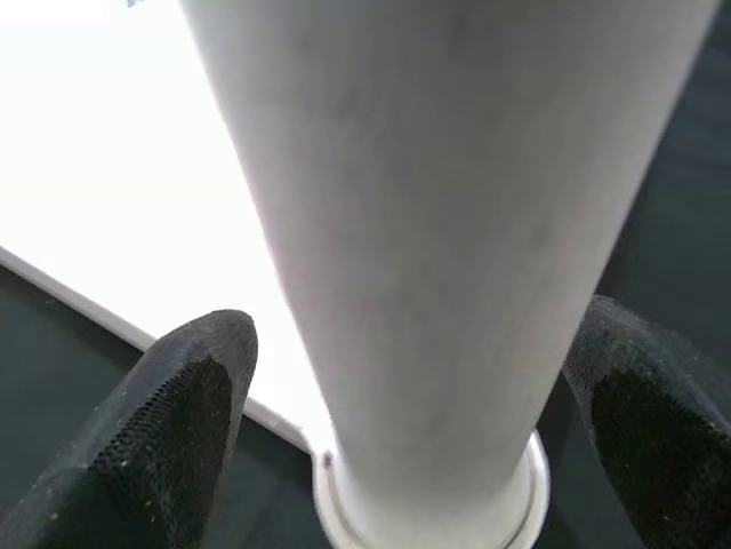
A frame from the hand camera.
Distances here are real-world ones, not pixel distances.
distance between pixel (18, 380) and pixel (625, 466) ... 0.191 metres.
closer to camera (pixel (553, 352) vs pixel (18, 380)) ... Pixel (553, 352).
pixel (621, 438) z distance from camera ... 0.076 metres.
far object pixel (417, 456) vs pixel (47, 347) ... Pixel (47, 347).
